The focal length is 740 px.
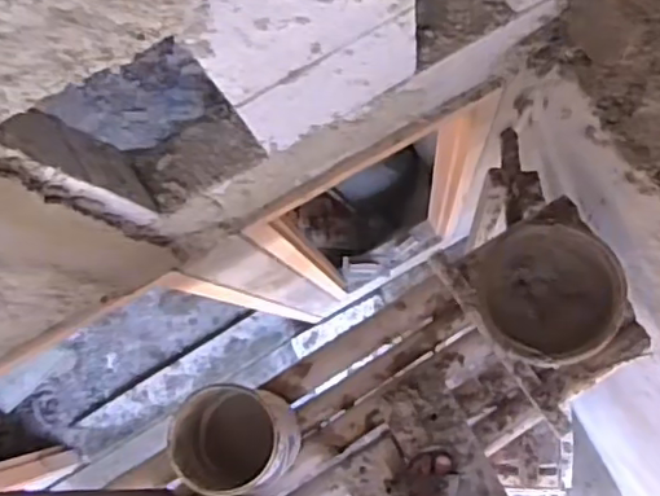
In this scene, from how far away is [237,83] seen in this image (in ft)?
2.637

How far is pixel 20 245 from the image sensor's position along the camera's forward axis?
2.884 ft

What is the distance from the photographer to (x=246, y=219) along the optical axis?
1244 millimetres

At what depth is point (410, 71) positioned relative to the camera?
3.341 ft

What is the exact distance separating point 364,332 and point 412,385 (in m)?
0.154

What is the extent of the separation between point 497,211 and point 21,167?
103.3cm

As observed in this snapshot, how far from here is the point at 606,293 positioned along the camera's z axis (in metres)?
1.263

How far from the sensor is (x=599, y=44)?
106.9cm

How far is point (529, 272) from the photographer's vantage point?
131.7 centimetres

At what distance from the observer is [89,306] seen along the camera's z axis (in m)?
1.246

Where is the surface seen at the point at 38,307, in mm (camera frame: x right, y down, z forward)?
(-413, 95, 1174)

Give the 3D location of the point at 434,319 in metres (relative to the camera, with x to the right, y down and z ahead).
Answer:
(0.213, 0.144, 1.447)

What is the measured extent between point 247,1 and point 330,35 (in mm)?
154

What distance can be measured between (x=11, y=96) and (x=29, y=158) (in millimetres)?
124

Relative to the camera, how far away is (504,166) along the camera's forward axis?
61.41 inches

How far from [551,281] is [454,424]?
1.043 feet

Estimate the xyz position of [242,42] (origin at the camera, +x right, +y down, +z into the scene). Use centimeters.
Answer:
(-7.2, -18.4, 72.8)

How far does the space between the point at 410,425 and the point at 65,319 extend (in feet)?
1.985
